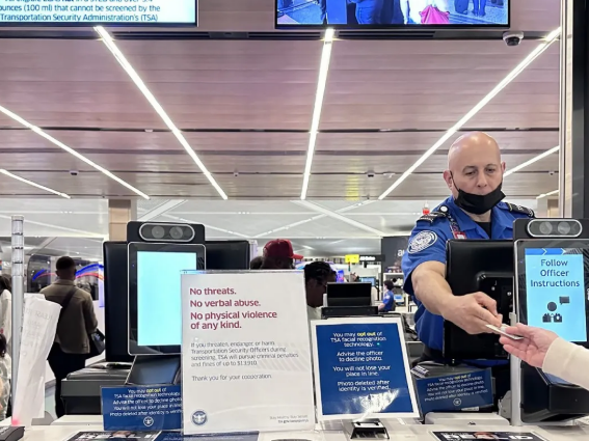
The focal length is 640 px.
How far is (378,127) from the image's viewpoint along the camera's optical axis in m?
6.47

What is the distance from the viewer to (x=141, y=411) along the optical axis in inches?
58.7

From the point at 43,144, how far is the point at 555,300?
6.71 m

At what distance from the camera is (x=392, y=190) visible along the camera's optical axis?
10978 millimetres

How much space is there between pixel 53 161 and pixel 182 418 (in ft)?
24.5

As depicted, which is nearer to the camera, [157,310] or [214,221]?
[157,310]

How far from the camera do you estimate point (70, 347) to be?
564cm

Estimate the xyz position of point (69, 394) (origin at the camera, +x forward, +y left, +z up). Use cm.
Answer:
(180, 63, -49)

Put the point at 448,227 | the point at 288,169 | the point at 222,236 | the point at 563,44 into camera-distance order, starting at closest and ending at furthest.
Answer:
the point at 448,227 → the point at 563,44 → the point at 288,169 → the point at 222,236

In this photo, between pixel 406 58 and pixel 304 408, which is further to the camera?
pixel 406 58

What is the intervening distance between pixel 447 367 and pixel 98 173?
8.28m

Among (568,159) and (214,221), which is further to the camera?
(214,221)

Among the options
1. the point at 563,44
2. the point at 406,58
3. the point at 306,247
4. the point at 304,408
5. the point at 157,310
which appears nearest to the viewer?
the point at 304,408

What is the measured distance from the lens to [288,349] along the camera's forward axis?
58.4 inches

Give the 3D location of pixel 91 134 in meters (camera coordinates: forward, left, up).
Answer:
(6.78, 2.13, 0.91)

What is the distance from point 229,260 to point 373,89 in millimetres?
3531

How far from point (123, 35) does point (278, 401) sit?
301cm

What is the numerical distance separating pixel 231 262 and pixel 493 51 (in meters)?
3.04

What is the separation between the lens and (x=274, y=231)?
20531mm

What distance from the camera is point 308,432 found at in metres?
1.48

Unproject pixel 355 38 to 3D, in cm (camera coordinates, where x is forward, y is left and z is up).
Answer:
(378, -36, 107)

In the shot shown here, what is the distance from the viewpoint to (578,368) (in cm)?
135

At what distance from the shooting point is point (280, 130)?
21.9 feet
